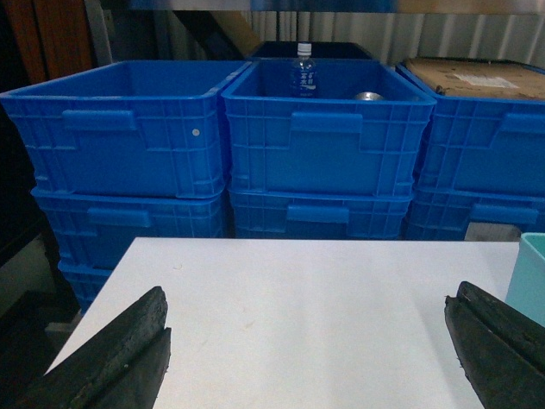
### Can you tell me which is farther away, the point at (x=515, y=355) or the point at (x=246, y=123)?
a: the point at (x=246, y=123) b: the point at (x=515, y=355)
a

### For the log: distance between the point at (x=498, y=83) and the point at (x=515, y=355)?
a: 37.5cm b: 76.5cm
b

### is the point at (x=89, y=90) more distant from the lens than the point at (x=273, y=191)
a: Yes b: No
a

